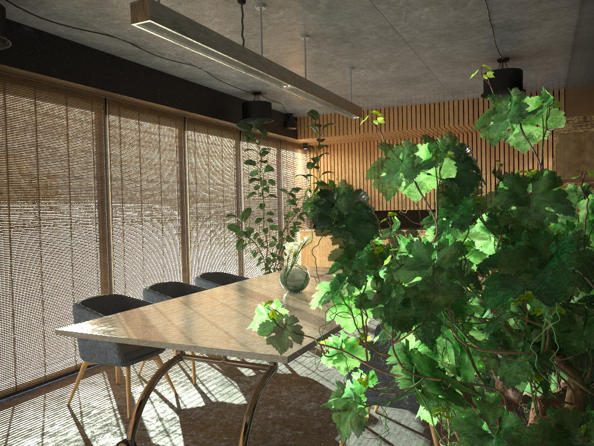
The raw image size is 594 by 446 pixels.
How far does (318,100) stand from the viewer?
18.1ft

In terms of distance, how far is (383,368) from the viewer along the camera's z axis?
335 centimetres

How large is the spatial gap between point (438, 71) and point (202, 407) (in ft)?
16.7

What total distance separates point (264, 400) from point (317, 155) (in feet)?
14.8

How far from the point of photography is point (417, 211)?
10.4 meters

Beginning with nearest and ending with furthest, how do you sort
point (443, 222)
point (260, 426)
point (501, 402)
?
point (443, 222) < point (501, 402) < point (260, 426)

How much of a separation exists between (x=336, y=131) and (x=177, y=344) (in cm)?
715

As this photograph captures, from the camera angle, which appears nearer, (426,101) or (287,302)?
(287,302)

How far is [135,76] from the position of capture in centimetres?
607

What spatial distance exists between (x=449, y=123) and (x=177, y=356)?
6616 mm

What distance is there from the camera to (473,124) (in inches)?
340

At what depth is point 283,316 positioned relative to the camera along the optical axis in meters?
1.00

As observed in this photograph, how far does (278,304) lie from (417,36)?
4.94 metres

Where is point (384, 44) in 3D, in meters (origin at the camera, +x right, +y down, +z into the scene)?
(0.95, -1.95, 5.61)

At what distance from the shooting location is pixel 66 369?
18.1 ft

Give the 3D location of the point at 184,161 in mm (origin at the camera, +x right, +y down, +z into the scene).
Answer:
(-1593, -864, 7265)

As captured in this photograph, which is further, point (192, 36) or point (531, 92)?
point (531, 92)

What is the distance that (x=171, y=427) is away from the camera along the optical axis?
13.5ft

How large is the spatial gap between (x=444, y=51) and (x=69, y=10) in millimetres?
3964

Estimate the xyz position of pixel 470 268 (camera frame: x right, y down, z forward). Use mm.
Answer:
(229, 59, 679)

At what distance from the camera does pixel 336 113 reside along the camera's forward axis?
9.67m

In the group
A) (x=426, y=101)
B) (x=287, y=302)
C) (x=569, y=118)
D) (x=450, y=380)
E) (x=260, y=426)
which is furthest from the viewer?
(x=426, y=101)

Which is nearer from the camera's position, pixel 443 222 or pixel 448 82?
pixel 443 222
